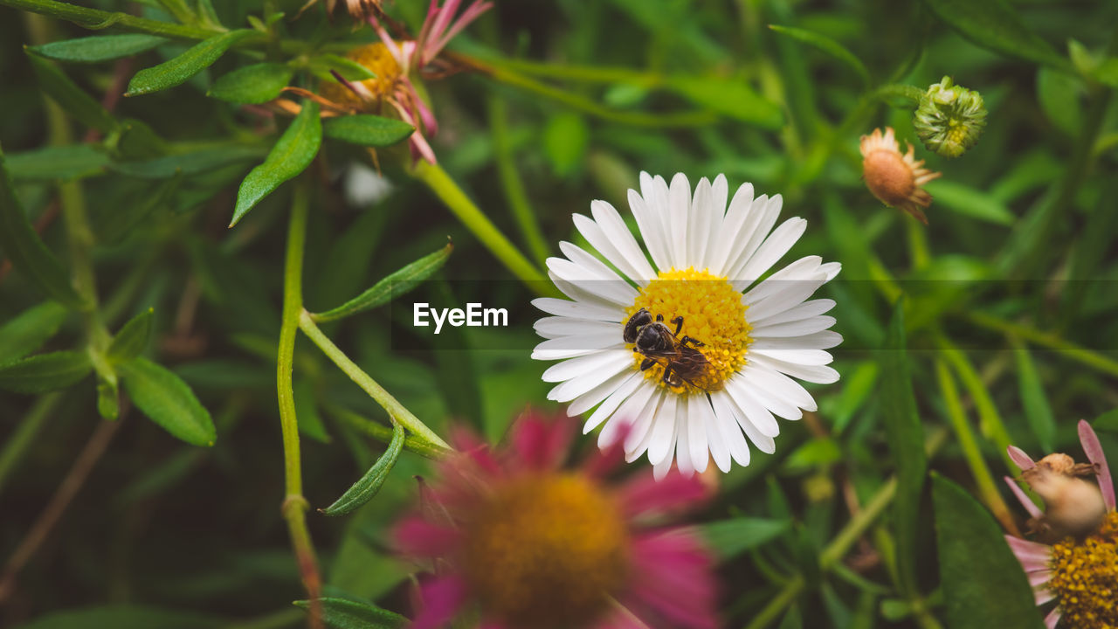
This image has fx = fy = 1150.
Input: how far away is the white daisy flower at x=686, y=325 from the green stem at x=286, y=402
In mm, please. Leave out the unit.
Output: 28
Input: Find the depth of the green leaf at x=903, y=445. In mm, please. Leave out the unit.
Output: 80
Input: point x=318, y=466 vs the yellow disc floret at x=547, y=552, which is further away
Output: point x=318, y=466
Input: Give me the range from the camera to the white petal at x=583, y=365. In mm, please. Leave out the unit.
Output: 79
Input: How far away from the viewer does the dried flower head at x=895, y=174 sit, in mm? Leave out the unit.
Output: 76
